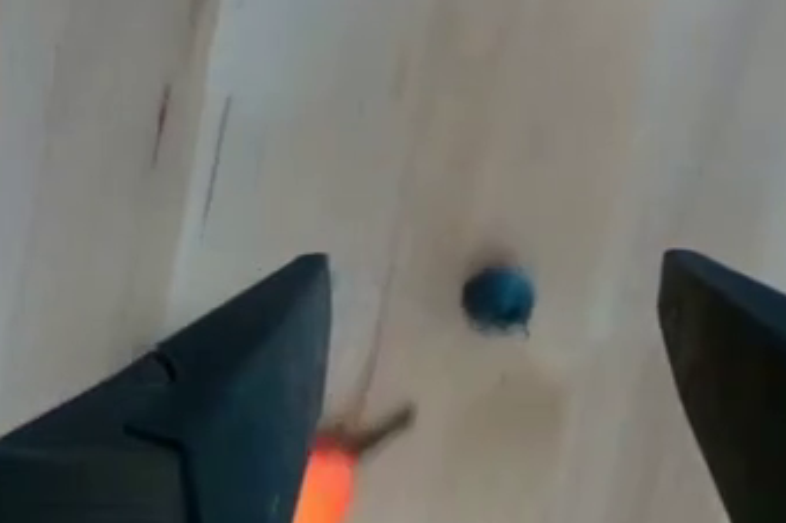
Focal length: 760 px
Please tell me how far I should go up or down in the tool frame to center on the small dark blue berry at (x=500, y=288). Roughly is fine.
down 1 inch
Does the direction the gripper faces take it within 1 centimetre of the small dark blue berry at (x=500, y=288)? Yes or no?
no
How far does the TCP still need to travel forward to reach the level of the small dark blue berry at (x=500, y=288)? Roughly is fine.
2 inches
